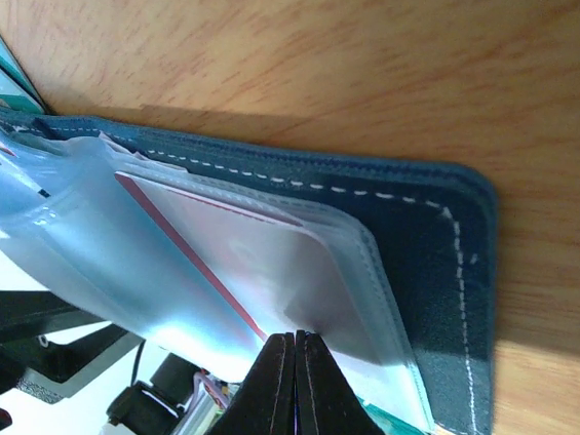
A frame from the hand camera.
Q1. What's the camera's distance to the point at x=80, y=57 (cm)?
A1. From the lens, the point at x=80, y=57 is about 6.9 centimetres away.

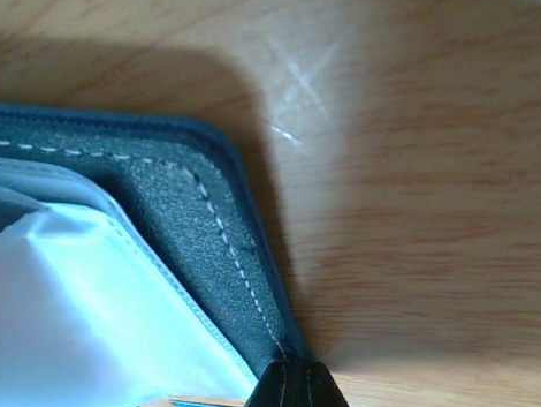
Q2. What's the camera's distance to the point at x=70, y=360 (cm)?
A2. From the lens, the point at x=70, y=360 is about 9.6 centimetres away.

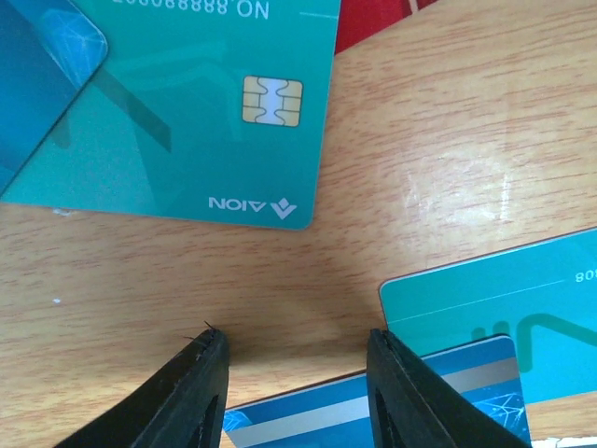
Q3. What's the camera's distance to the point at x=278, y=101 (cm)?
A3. From the lens, the point at x=278, y=101 is about 7.0 centimetres away.

